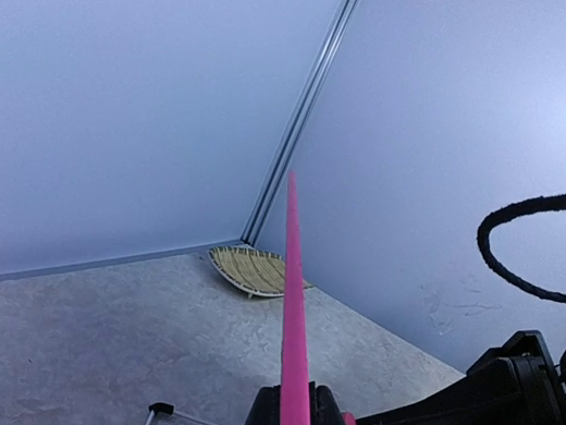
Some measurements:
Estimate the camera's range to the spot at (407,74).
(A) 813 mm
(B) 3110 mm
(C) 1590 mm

A

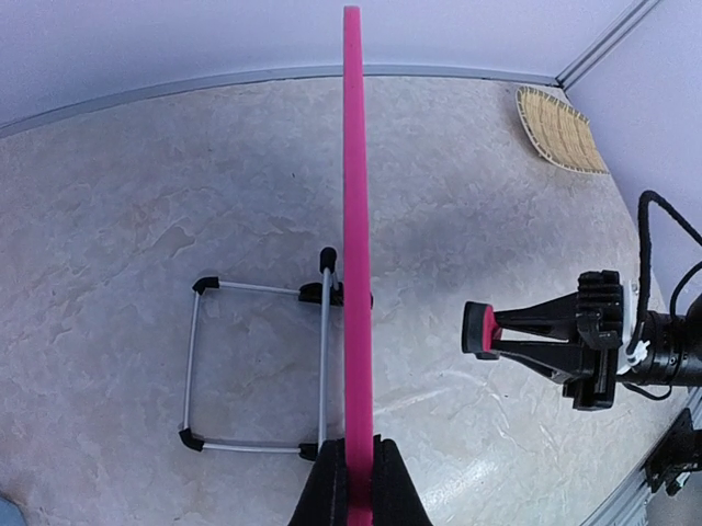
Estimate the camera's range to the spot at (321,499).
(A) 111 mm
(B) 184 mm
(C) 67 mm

C

